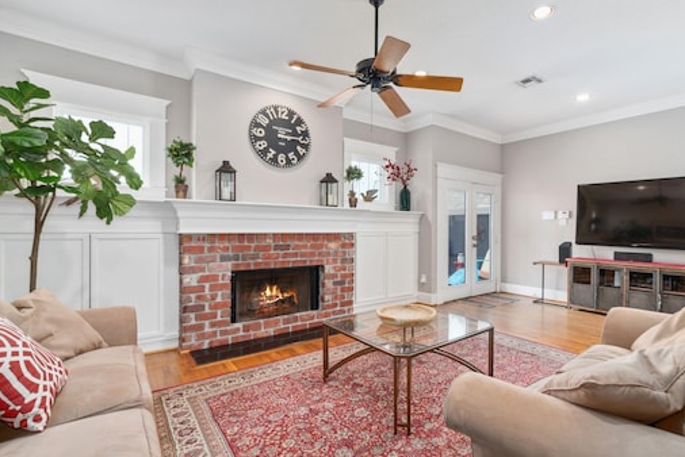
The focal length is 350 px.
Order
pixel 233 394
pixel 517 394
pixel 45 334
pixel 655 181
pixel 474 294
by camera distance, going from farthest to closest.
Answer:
pixel 474 294
pixel 655 181
pixel 233 394
pixel 45 334
pixel 517 394

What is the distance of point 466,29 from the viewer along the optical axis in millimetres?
2694

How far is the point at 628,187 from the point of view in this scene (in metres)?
4.01

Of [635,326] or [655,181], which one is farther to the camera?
[655,181]

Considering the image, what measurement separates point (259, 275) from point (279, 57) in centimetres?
209

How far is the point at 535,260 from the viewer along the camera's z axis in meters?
5.10

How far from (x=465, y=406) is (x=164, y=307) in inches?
116

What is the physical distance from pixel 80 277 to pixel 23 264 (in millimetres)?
341

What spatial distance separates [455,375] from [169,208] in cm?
274

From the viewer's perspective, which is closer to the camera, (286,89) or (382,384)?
(382,384)

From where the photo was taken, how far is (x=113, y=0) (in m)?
2.60

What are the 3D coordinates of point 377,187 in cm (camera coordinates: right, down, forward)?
(51, -57, 482)

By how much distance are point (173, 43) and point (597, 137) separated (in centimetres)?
512

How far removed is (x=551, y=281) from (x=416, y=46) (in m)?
3.94

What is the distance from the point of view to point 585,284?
4.19 meters

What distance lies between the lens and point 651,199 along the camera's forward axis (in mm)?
3824

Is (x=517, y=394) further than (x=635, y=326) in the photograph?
No

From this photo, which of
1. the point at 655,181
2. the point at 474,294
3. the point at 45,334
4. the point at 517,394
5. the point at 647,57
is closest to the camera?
the point at 517,394

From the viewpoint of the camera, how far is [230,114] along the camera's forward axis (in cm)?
346

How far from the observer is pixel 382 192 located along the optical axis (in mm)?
4853

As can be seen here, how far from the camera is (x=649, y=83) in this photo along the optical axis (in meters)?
3.43

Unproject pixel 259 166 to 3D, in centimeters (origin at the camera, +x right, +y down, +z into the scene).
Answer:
(-81, -62, 361)

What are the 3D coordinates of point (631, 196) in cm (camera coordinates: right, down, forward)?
(361, -40, 399)
